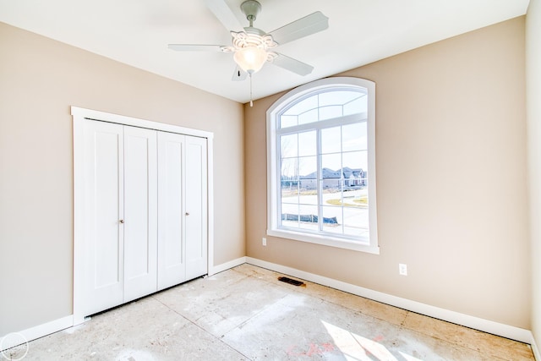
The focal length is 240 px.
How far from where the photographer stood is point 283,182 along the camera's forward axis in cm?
376

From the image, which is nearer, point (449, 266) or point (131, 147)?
point (449, 266)

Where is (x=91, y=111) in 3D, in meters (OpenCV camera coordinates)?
(-1.79, -0.69, 2.45)

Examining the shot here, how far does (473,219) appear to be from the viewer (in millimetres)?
2180

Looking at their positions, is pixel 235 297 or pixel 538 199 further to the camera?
pixel 235 297

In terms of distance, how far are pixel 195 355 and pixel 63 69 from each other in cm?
280

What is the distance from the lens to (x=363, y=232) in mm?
2930

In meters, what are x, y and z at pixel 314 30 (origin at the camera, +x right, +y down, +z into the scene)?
(0.29, -0.97, 1.59)

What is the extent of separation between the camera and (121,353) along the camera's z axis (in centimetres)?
191

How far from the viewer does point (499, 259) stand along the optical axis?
2.07 meters

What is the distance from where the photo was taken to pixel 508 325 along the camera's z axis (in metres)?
2.04

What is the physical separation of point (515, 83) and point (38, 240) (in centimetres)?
426

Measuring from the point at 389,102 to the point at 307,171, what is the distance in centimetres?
135

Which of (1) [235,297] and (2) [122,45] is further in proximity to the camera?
(1) [235,297]

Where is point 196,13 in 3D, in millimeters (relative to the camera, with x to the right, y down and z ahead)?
(-573, -1297, 1892)

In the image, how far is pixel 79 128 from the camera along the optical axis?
2.36 metres

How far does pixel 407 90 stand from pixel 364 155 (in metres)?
0.80

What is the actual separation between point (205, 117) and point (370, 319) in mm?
3163

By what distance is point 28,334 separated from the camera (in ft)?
6.78

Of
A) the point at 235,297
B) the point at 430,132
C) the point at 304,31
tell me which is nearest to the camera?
the point at 304,31

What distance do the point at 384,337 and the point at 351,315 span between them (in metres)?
0.38

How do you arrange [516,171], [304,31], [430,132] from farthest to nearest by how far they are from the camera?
1. [430,132]
2. [516,171]
3. [304,31]

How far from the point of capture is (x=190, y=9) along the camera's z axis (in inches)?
73.0
